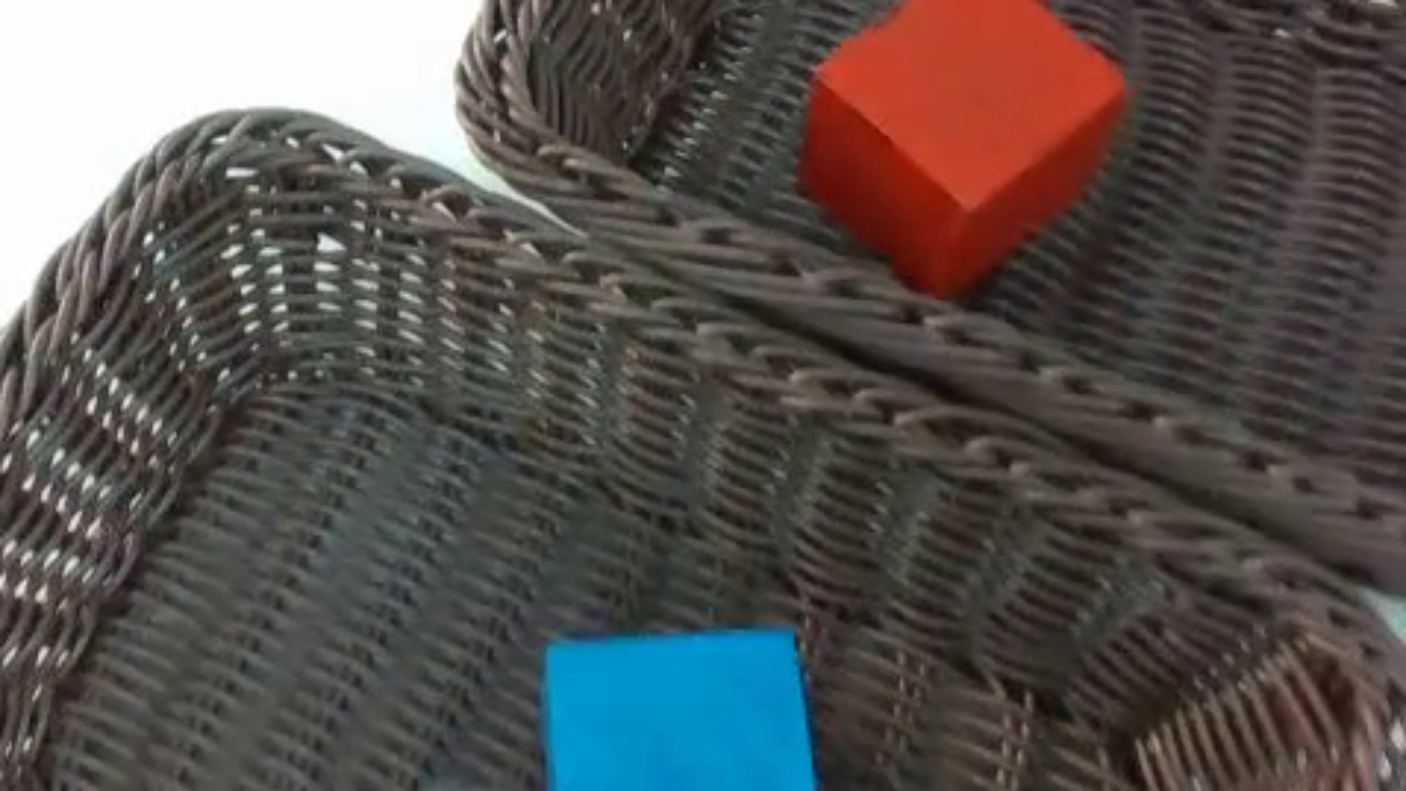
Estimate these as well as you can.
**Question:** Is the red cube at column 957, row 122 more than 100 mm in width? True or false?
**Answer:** False

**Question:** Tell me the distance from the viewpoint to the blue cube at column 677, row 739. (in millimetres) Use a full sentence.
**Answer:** The range from the camera to the blue cube at column 677, row 739 is 341 mm.

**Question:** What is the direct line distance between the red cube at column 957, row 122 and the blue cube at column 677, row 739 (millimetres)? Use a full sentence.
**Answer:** The distance from the red cube at column 957, row 122 to the blue cube at column 677, row 739 is 150 mm.

